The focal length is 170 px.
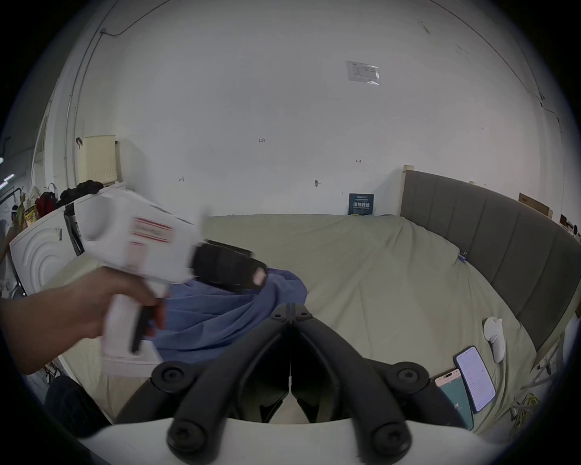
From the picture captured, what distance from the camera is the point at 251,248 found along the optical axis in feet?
2.119

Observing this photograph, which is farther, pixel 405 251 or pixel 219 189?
pixel 219 189

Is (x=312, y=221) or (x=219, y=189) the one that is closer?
(x=312, y=221)

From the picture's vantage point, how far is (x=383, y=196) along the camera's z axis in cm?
106.2

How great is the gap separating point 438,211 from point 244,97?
1.278m

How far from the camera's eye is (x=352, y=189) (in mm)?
1066

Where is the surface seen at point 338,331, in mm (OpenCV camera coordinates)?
(99, 205, 312)

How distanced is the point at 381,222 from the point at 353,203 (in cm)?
29.4

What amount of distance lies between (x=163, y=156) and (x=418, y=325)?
168.7cm

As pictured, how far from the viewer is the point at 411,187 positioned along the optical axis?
2.779 feet

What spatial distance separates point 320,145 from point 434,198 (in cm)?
72.2

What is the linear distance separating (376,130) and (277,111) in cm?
64.5

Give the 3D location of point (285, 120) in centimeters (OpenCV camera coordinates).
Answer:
(-3.0, -69.1, 91.6)

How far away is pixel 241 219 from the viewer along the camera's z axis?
3.293 feet

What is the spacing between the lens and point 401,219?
0.881 metres

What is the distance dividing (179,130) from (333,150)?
110.9cm

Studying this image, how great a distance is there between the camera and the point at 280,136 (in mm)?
959

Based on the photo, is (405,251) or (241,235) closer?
(405,251)

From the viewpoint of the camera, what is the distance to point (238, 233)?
0.787 metres

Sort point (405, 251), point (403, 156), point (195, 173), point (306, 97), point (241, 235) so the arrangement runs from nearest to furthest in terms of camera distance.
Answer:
point (405, 251), point (241, 235), point (306, 97), point (403, 156), point (195, 173)

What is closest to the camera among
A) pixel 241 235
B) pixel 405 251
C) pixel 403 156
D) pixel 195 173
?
pixel 405 251

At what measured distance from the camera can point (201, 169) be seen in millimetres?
1057

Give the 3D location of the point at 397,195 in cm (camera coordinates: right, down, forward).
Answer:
(75.1, -26.5, 104.6)
